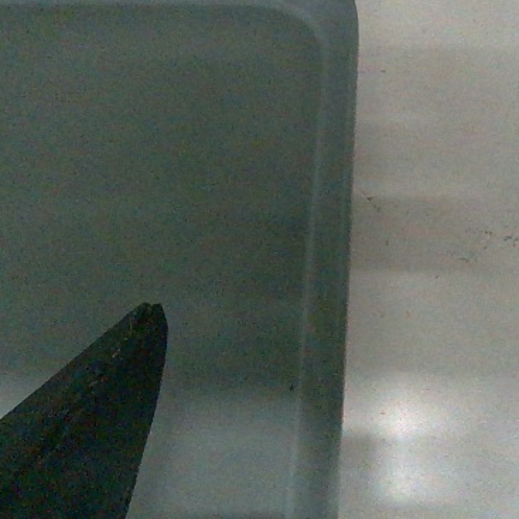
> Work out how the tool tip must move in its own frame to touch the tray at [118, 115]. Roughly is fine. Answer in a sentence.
It's 7 cm left, 1 cm up and 7 cm forward.
